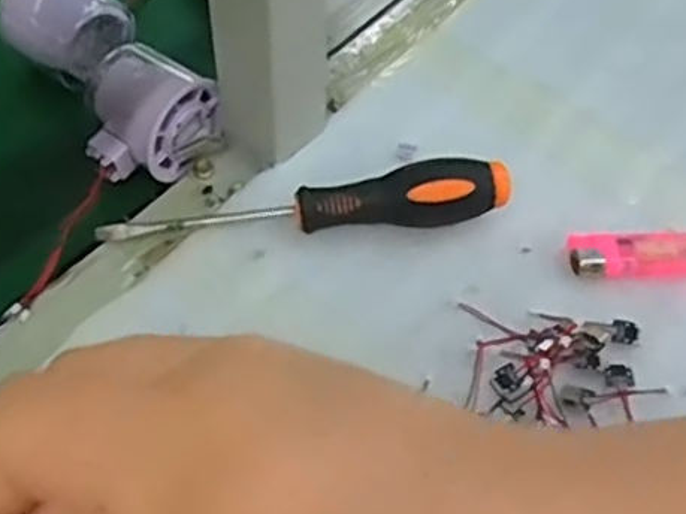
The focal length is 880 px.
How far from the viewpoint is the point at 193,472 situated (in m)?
0.146

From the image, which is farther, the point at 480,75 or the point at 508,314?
the point at 480,75

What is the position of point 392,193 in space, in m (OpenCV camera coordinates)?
(0.024, -0.031, 0.424)

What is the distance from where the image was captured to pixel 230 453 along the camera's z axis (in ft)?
0.485

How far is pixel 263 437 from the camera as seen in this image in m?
0.150

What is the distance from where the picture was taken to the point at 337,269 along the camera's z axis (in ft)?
1.381

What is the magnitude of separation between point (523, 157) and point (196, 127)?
0.174m

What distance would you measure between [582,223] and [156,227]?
216 millimetres

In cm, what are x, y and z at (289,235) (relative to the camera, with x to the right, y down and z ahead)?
(-2.6, -1.1, 42.9)

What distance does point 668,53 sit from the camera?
1.681ft

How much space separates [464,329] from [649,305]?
3.48 inches

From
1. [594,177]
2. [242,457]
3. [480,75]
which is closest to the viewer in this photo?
[242,457]

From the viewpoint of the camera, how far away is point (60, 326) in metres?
0.414

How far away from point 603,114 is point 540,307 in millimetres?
138

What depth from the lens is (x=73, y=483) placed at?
0.148 m

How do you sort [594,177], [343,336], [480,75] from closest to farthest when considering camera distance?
[343,336] < [594,177] < [480,75]

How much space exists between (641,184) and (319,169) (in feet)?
0.553

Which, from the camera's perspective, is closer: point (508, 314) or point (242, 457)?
point (242, 457)

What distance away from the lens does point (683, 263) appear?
1.398ft

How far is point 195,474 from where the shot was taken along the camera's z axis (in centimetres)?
14.6

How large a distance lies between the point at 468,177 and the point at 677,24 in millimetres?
193

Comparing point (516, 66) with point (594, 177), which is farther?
point (516, 66)

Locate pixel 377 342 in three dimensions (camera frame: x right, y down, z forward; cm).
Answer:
(1.6, 4.0, 40.5)
